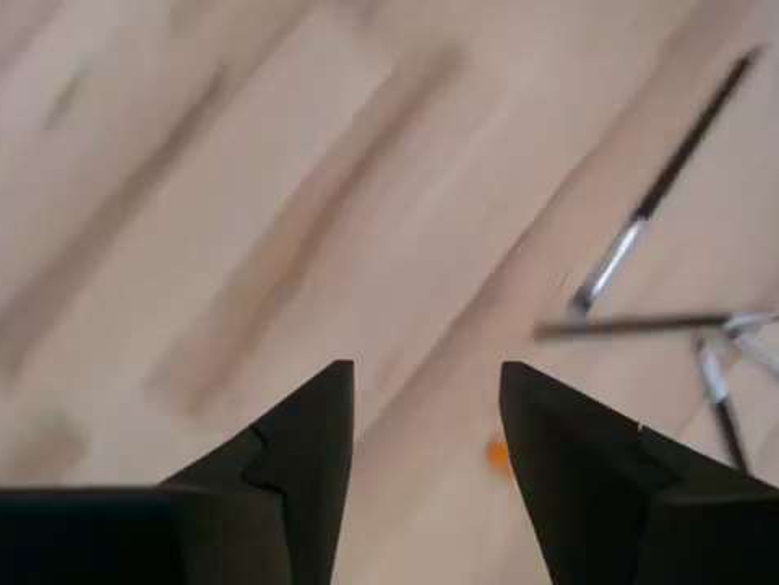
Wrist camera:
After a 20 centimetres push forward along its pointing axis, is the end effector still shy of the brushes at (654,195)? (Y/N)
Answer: N
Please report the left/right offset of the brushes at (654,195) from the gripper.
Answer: right 0.124 metres
